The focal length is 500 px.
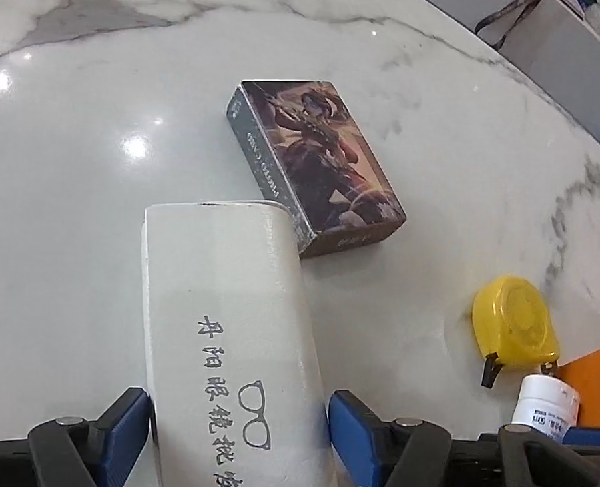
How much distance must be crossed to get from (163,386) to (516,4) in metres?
1.701

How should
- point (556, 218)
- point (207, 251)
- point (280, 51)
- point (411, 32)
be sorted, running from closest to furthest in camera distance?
point (207, 251) → point (280, 51) → point (556, 218) → point (411, 32)

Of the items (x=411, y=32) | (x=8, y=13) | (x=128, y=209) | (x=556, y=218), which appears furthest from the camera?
(x=411, y=32)

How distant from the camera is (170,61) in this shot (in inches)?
9.89

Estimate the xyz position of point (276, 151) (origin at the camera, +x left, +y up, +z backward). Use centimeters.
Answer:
(1.0, 4.1, -21.8)

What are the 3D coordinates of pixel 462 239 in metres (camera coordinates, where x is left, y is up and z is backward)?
(-0.097, 0.004, -0.286)

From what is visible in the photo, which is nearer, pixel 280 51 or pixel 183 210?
pixel 183 210

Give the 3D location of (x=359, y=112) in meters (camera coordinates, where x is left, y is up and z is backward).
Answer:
(-0.037, 0.081, -0.299)

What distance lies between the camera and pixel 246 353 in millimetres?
147

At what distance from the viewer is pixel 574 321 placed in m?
0.307

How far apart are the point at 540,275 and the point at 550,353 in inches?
3.05

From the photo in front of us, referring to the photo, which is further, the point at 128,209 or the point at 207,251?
the point at 128,209

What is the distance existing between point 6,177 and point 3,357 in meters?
0.077

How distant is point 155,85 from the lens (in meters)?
0.238

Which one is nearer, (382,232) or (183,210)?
(183,210)

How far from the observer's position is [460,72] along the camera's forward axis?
39.7 cm

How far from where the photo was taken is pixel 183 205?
16.8 centimetres

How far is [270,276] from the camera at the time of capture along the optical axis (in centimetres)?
16.2

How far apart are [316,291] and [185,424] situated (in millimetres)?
101

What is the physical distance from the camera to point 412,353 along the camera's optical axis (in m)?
0.228

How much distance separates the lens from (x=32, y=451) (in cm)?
8.0

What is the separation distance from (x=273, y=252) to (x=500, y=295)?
140 mm

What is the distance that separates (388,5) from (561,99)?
1.515 metres
